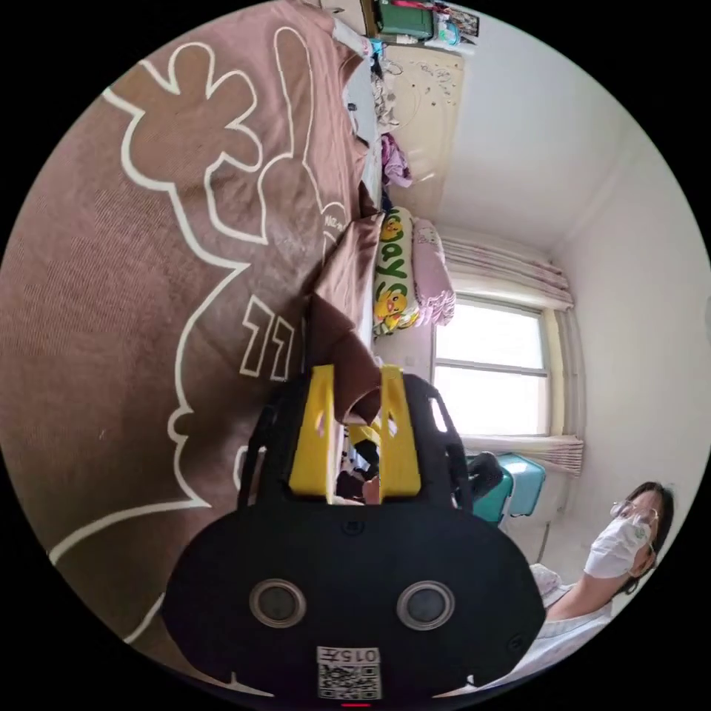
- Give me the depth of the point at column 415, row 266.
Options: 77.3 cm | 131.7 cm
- 131.7 cm
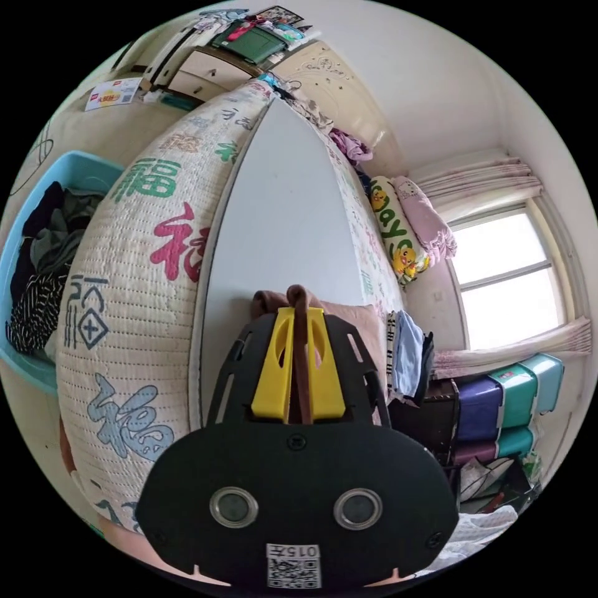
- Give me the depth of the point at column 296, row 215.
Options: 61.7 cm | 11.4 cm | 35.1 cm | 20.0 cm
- 35.1 cm
